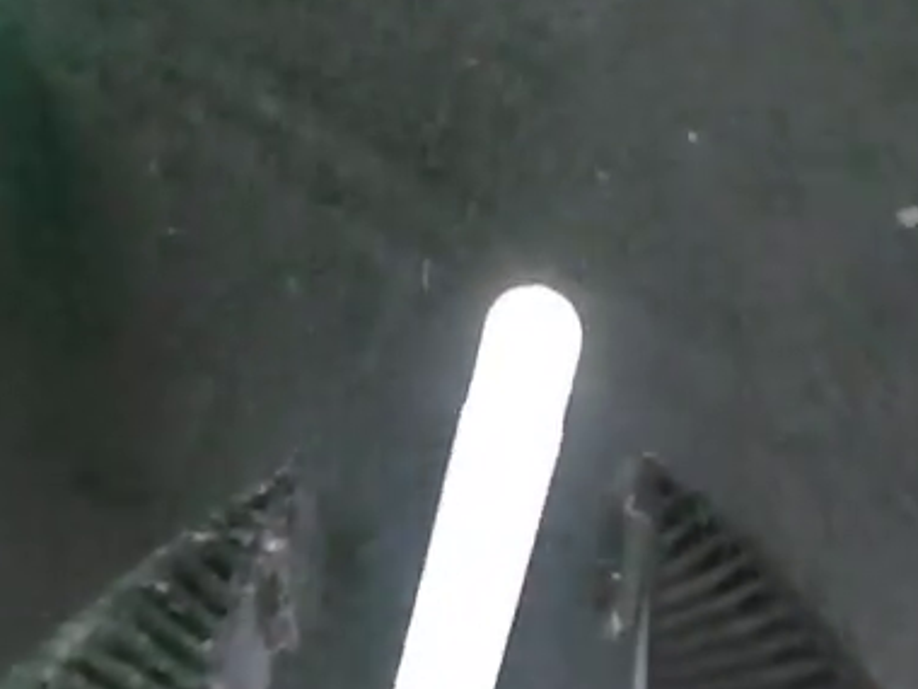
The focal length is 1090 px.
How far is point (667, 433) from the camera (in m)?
0.136
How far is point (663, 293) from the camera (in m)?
0.130
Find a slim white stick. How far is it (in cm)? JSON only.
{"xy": [479, 569], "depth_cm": 14.1}
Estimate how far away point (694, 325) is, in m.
0.131
